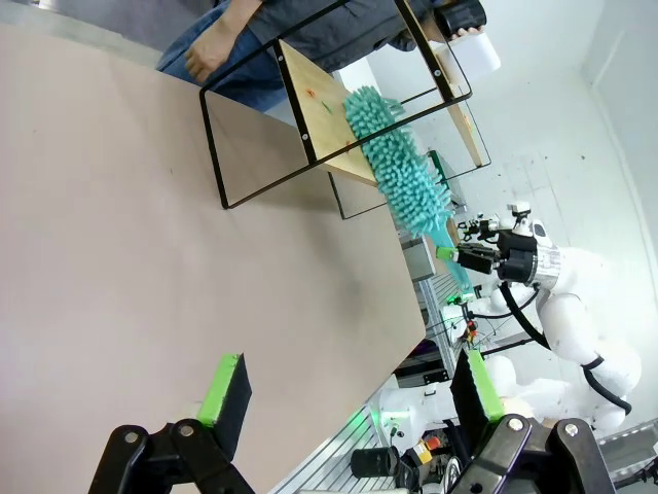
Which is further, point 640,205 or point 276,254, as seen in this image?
point 640,205

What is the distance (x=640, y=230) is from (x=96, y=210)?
13.654 feet

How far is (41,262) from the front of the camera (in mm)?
266

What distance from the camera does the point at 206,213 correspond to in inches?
19.46

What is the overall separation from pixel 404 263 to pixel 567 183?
3.007 m

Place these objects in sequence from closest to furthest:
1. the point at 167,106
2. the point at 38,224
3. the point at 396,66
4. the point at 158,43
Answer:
the point at 38,224
the point at 167,106
the point at 158,43
the point at 396,66

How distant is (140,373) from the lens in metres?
0.330

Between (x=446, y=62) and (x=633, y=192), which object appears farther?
(x=633, y=192)

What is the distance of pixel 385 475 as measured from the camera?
2.877 ft

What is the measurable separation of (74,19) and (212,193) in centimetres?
167.7

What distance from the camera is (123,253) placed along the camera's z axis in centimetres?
35.6

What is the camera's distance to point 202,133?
0.531 m

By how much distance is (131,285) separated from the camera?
35.3 centimetres

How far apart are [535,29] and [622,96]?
1104 millimetres

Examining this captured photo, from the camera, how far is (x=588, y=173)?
3.122m

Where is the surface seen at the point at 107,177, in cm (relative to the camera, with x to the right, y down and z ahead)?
(-26.0, -10.1, 35.8)

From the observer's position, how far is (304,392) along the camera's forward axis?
565mm

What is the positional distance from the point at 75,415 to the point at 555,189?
160.38 inches

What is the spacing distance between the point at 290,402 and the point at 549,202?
3748 mm

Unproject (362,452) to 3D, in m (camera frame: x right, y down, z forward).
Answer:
(0.069, 0.492, 0.899)

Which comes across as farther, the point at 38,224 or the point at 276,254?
the point at 276,254

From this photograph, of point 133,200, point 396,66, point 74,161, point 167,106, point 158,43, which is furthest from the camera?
point 396,66

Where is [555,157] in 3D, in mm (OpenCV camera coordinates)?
(2290, -1132, 3305)
